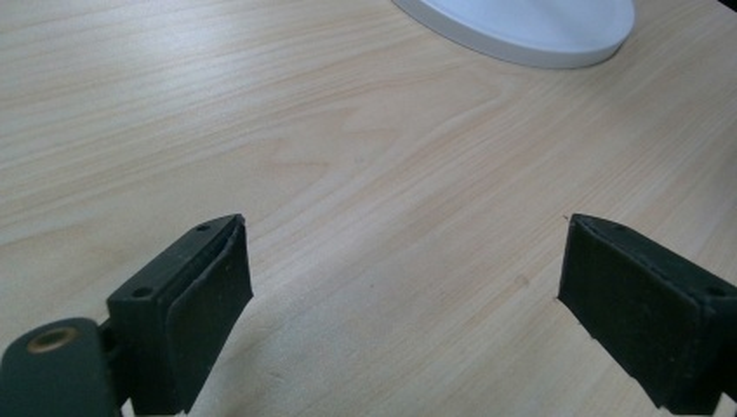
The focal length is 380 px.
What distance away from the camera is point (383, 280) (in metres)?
0.143

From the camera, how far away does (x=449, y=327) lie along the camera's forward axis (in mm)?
138

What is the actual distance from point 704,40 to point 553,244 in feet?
0.905

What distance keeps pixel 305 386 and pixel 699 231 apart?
20.5 centimetres

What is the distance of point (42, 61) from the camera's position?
16.3 centimetres

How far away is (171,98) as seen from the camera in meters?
0.167

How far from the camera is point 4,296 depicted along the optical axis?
4.58 inches

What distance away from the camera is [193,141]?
0.518 ft

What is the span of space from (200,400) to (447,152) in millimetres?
141

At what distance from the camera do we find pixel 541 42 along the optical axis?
228 mm

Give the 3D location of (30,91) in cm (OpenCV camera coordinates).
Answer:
(-13.9, -4.8, 15.4)

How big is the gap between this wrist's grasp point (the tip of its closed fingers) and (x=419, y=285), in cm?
3.9

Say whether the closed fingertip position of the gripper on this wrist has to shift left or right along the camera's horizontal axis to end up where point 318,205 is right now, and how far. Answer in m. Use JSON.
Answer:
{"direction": "left", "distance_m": 0.030}

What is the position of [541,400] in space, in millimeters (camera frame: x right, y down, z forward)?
(60, 67, 131)

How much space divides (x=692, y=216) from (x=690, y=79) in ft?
0.444

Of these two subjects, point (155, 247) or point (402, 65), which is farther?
point (402, 65)

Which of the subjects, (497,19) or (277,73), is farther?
(497,19)

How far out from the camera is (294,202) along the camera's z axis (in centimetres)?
15.2

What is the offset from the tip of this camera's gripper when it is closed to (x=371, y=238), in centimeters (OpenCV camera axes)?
(-0.9, 0.5, 3.7)

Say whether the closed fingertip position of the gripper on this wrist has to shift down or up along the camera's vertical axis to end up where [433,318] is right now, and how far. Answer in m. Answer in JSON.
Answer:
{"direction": "down", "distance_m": 0.033}

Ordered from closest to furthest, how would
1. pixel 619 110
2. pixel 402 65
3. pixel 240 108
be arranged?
pixel 240 108
pixel 402 65
pixel 619 110

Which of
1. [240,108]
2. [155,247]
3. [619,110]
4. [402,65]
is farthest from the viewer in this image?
[619,110]

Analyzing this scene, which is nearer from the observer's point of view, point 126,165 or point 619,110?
point 126,165

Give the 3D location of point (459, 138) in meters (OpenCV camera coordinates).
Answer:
(0.046, -0.035, 0.189)

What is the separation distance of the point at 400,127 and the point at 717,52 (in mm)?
293

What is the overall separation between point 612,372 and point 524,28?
0.197 metres

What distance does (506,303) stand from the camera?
0.484 ft
